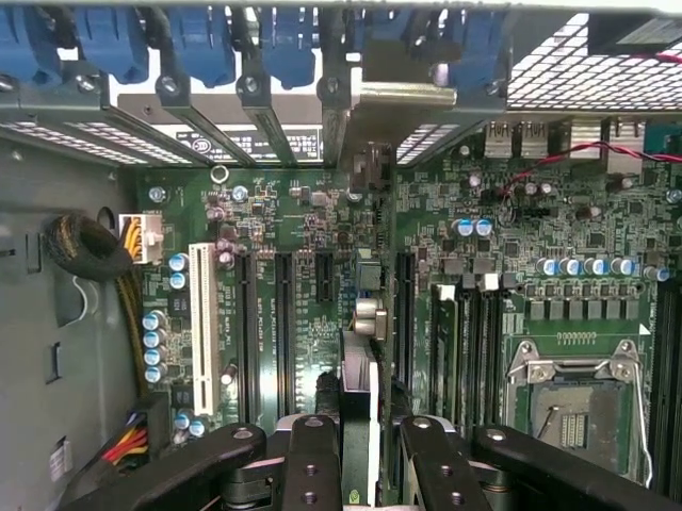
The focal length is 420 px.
Operator: Distance of the surface at <110, 332> from the lens?
(A) 2.5 centimetres (B) 10.1 centimetres (C) 5.1 centimetres (D) 20.1 centimetres
Robot: D
Operator: What is the depth value of the surface at <547, 402>?
(A) 13.7 centimetres (B) 22.7 centimetres (C) 37.4 centimetres
Robot: B
Operator: Between the surface at <547, 402> and the surface at <572, 379>, how far is it?
Robot: 1.9 centimetres
Operator: I'm wondering how far the surface at <157, 185> is from the surface at <465, 324>.
(A) 17.5 centimetres (B) 8.0 centimetres
Robot: A
Operator: Please tell me the depth of the surface at <157, 185> as seen from the camera.
(A) 34.3 centimetres (B) 21.4 centimetres
Robot: B
